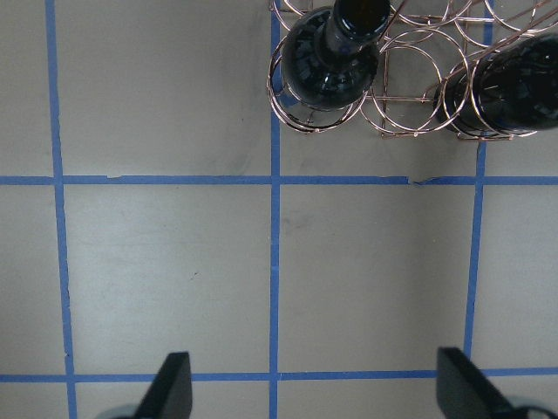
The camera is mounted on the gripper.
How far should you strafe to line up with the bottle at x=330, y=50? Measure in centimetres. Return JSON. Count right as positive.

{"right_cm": 1.8}

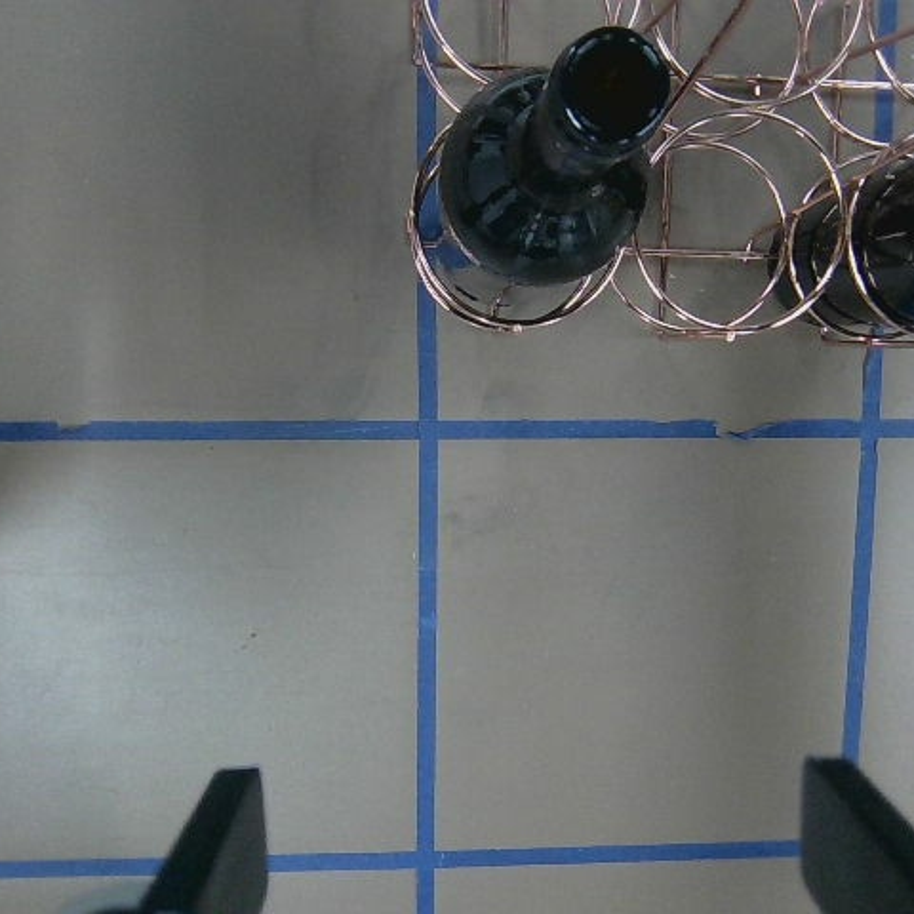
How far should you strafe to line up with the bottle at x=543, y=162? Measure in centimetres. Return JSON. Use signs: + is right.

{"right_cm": 1.1}

